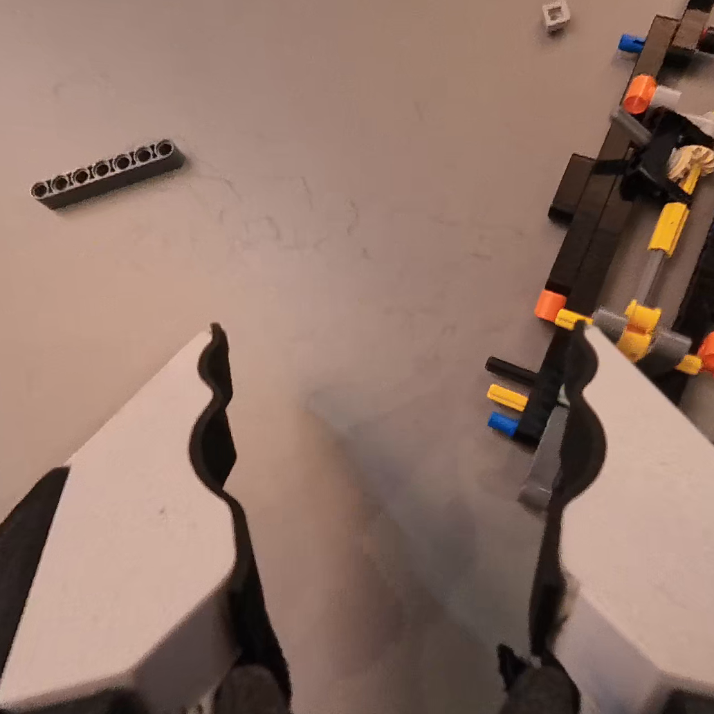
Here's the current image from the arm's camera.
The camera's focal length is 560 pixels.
Operator: please estimate depth for the black lego chassis at pixel (692,207)
(A) 35 cm
(B) 69 cm
(C) 18 cm
(D) 9 cm
Robot: (C)
Operator: If I'm looking through this camera, how far away is the spot at pixel (235,613)?
(A) 12 cm
(B) 19 cm
(C) 7 cm
Robot: (C)
Operator: which one is more distant the spot at pixel (305,207) or the spot at pixel (115,417)
(A) the spot at pixel (305,207)
(B) the spot at pixel (115,417)
Robot: (A)
Operator: For this image, determine the depth of the spot at pixel (500,57).
(A) 37 cm
(B) 20 cm
Robot: (B)
Operator: Measure the straight-line distance from the spot at pixel (500,57) to the spot at pixel (305,207).
(A) 9 cm
(B) 4 cm
(C) 6 cm
(D) 13 cm
Robot: (A)
Operator: Give the depth of the spot at pixel (239,367) relative to the camera.
(A) 39 cm
(B) 19 cm
Robot: (B)
Operator: What's the length of the vector from the spot at pixel (239,367) to the black lego chassis at pixel (692,207)?
(A) 16 cm
(B) 68 cm
(C) 33 cm
Robot: (A)
Operator: I'd like the distance from the camera to the spot at pixel (340,511).
(A) 9 cm
(B) 18 cm
Robot: (B)
